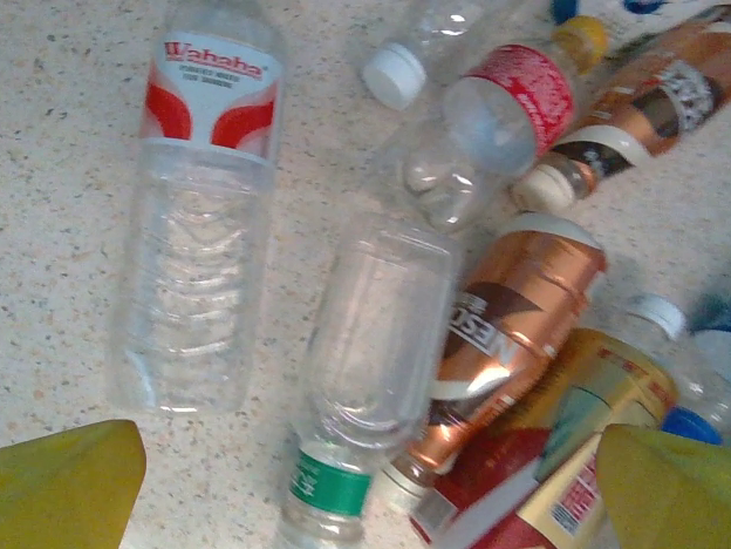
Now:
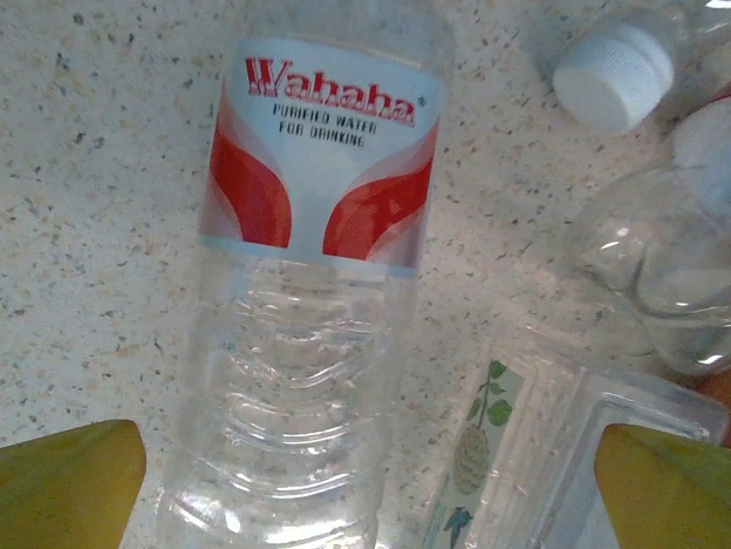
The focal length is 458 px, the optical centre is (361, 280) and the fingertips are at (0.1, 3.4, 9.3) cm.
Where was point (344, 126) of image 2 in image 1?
[220, 77]
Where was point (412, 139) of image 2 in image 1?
[260, 87]
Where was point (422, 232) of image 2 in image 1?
[271, 142]
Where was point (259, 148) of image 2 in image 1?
[172, 87]
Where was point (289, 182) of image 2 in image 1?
[190, 105]
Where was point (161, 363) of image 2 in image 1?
[106, 265]
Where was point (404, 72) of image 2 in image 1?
[255, 52]
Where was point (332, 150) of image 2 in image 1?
[214, 89]
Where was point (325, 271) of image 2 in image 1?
[212, 154]
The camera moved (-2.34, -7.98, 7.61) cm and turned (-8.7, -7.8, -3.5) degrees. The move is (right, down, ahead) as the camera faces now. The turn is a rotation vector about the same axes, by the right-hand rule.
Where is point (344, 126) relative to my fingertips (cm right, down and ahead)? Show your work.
In image 1: (220, 77)
Lens distortion: small
Corrected for the turn = (220, 77) rotated by (8.7, 7.8, 3.5) degrees = (292, -12)
Parallax in y = -12 - 126 = -138 px
Pixels from centre = -12 - 280 = -292 px
Depth = (focal length × move down - pixels from centre × move ahead) / parallax = (458 × (-7.98) - (-292) × 7.61) / (-138) = (-3654.84 - (-2222.12)) / (-138) = -1432.72 / (-138) = 10.4 cm
Right of the camera = (x - centre x) × depth / focal length = (344 - 361) × 10.4 / 458 = -0.4 cm
Down from the camera = (y - centre y) × depth / focal length = (126 - 280) × 10.4 / 458 = -3.5 cm
From the fingertips = (right, down, depth) - fingertips = (-0.4, -3.5, 10.4) - (0.1, 3.4, 9.3) = (-0.5, -6.9, 1.1) cm
Between the fingers? no
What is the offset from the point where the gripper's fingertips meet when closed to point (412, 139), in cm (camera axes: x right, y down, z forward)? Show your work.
In image 1: (260, 87)
Lens distortion: small
Corrected for the turn = (260, 87) rotated by (8.7, 7.8, 3.5) degrees = (333, -1)
Parallax in y = -1 - 139 = -140 px
Pixels from centre = -1 - 280 = -281 px
Depth = (focal length × move down - pixels from centre × move ahead) / parallax = (458 × (-7.98) - (-281) × 7.61) / (-140) = (-3654.84 - (-2138.41)) / (-140) = -1516.43 / (-140) = 10.8 cm
Right of the camera = (x - centre x) × depth / focal length = (412 - 361) × 10.8 / 458 = 1.2 cm
Down from the camera = (y - centre y) × depth / focal length = (139 - 280) × 10.8 / 458 = -3.3 cm
From the fingertips = (right, down, depth) - fingertips = (1.2, -3.3, 10.8) - (0.1, 3.4, 9.3) = (1.1, -6.7, 1.5) cm
Between the fingers? no
